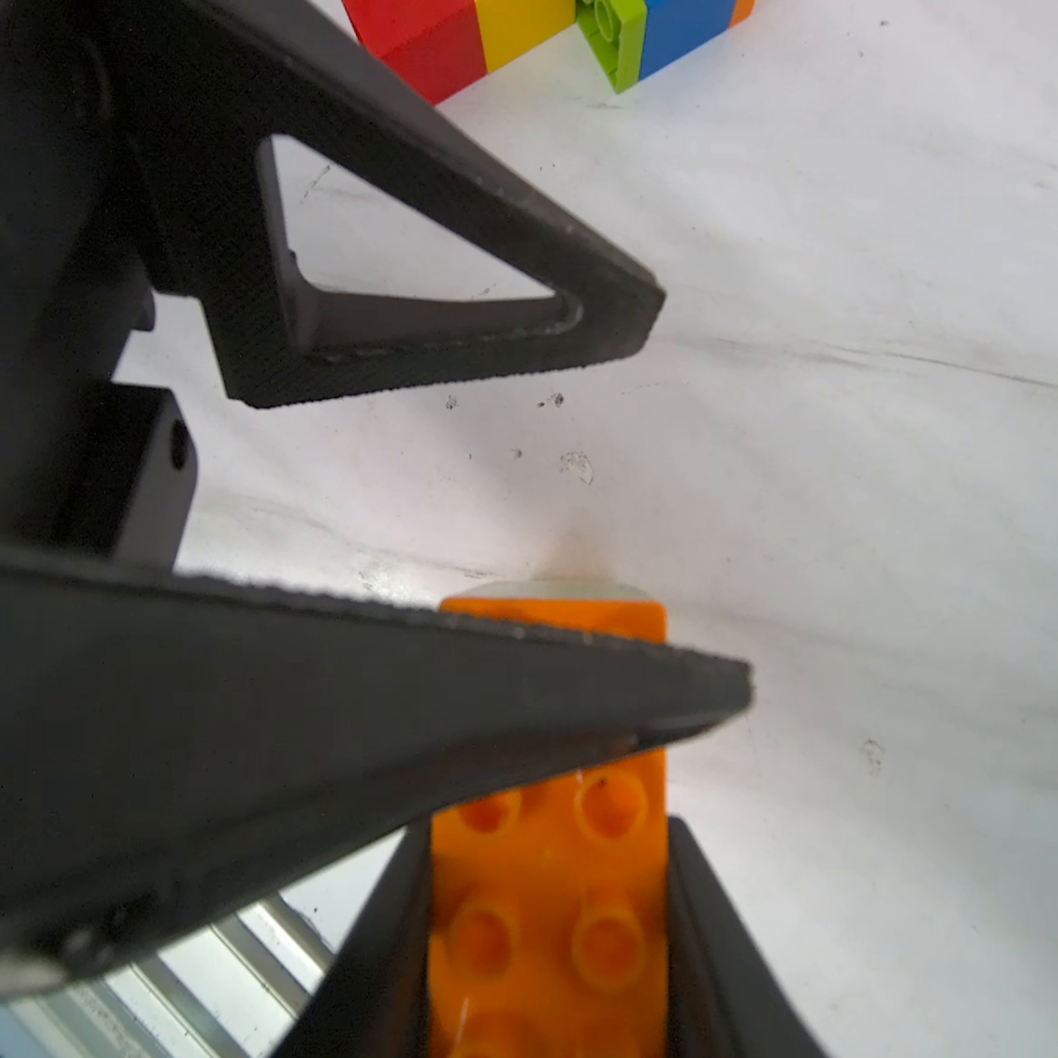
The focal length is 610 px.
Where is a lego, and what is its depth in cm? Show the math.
Location: (550, 859)
Endpoints: (431, 917), (665, 917)
Apparent size = 665 − 431 = 234 px
True size ≈ 2.9 cm
Depth = focal length × true size ÷ apparent size = 610 × 2.9 ÷ 234 = 7.6 cm
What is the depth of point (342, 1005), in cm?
6.1
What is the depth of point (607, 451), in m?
0.221
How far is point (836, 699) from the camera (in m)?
0.213
